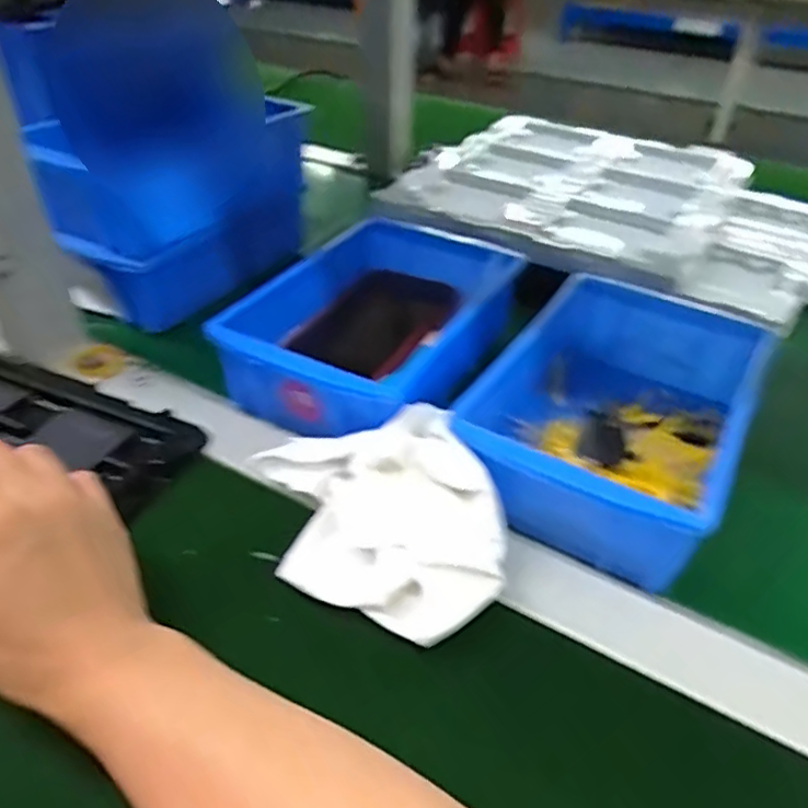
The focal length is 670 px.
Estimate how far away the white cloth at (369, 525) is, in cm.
34.2
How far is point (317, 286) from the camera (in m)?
0.43
